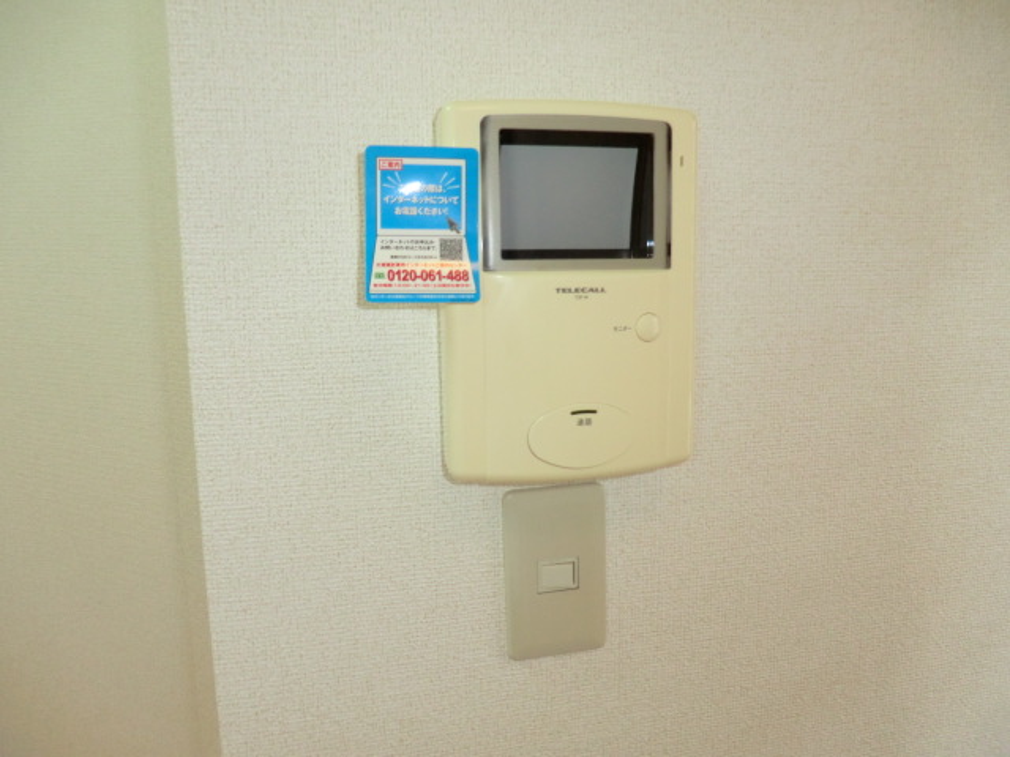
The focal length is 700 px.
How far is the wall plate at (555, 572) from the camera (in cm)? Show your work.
Edge pixels: (552, 486), (557, 655)
True span ≈ 11.6 cm
Span in pixels = √((557 - 552)² + (655 - 486)²) = 169 px
Distance = focal length · true span / span in pixels = 700 · 11.6 / 169 = 48.0 cm
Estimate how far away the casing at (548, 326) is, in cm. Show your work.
Edge pixels: (558, 100), (558, 483)
True span ≈ 24.1 cm
Span in pixels = 483 - 100 = 383 px
Distance = focal length · true span / span in pixels = 700 · 24.1 / 383 = 44.0 cm
